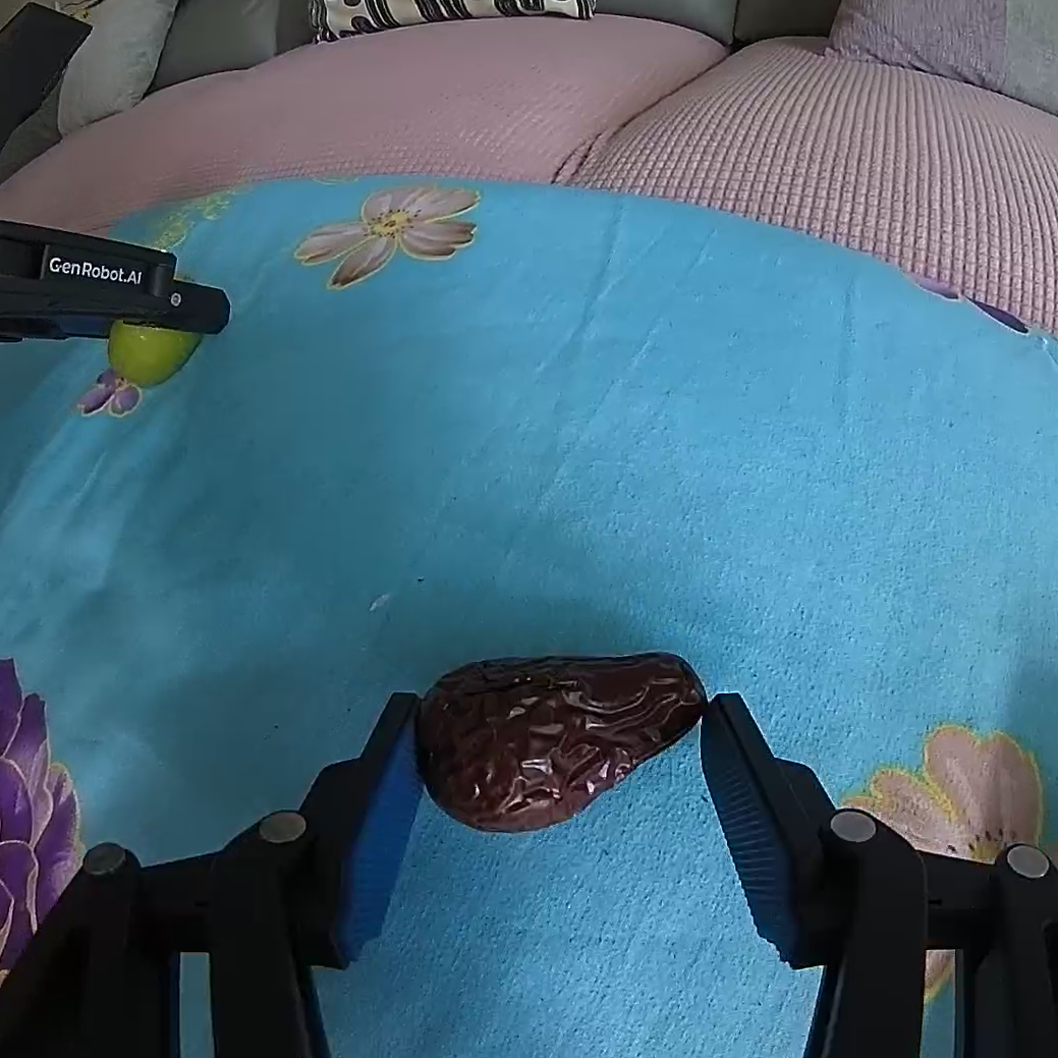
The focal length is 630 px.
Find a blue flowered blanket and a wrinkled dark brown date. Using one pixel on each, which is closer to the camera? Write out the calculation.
Blue flowered blanket: pixel (990, 579), depth ≈ 13.8 cm
Wrinkled dark brown date: pixel (520, 745), depth ≈ 10.3 cm
Comparison: 10.3 < 13.8
Answer: wrinkled dark brown date
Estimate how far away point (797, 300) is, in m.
0.194
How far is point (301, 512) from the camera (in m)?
0.171
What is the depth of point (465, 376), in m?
0.190
